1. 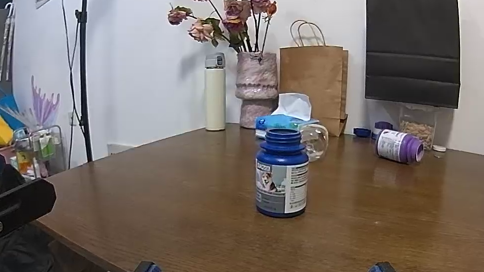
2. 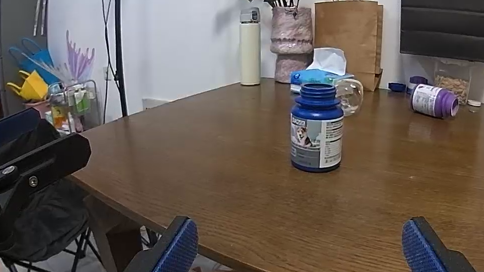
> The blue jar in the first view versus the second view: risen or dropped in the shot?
Dropped
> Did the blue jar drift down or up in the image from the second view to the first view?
Down
